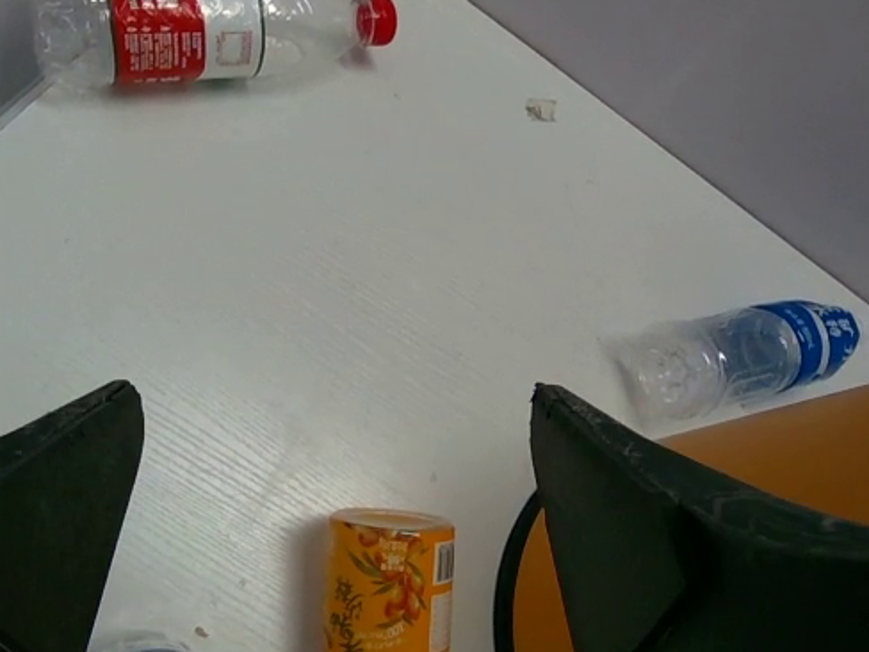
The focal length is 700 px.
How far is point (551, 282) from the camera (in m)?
0.490
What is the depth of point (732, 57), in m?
0.497
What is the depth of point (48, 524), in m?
0.106
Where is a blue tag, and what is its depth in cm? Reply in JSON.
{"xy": [825, 330], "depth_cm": 47.2}
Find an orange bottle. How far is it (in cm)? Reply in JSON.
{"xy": [390, 558], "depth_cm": 31.3}
